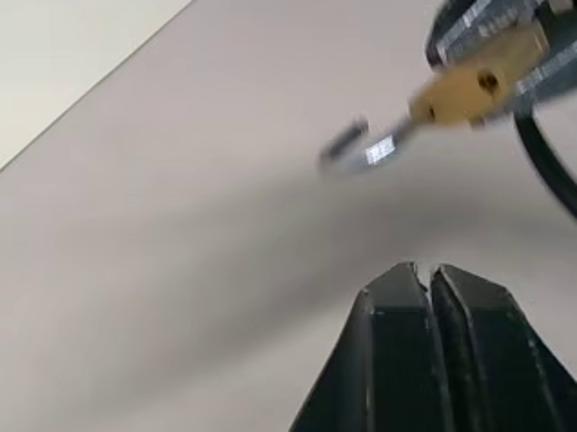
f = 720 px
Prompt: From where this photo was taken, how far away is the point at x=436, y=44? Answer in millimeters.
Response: Roughly 131 mm.

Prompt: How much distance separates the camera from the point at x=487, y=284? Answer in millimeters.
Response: Roughly 82 mm.

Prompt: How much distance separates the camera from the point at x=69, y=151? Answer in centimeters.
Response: Roughly 32.4 cm.

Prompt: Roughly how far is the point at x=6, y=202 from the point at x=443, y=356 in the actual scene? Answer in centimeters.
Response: Roughly 25.0 cm.

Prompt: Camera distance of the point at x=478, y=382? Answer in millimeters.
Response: Roughly 66 mm.

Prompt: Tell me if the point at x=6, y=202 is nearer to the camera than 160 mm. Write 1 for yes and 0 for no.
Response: 0

